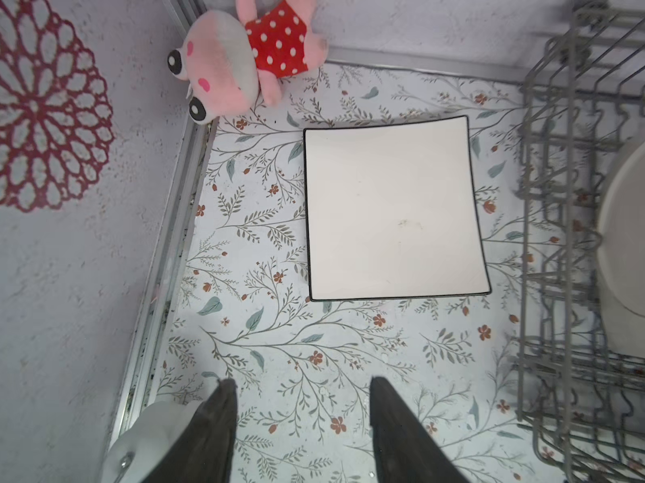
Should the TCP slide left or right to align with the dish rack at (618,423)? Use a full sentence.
Measured against the claw, the dish rack at (618,423) lies right.
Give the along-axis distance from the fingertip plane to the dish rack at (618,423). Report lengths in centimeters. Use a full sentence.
Ignoring sideways offset, the dish rack at (618,423) is ahead of the fingertips along the tool axis by 12.1 centimeters.
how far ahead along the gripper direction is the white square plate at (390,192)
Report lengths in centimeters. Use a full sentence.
The white square plate at (390,192) lies ahead of the gripper tips, along the gripper axis, by 29.0 centimeters.
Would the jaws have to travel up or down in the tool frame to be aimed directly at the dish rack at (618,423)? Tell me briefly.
You'd move down.
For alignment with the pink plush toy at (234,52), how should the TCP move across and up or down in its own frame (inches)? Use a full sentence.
It's 3.3 inches left and 5.1 inches up in the gripper's frame.
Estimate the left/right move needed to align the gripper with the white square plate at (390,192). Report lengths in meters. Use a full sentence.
The left/right gap between the gripper fingers and the white square plate at (390,192) measures 0.117 meters right.
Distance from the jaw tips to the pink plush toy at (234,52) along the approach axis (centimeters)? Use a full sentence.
The along-axis distance from the fingertips to the pink plush toy at (234,52) works out to 33.3 centimeters.
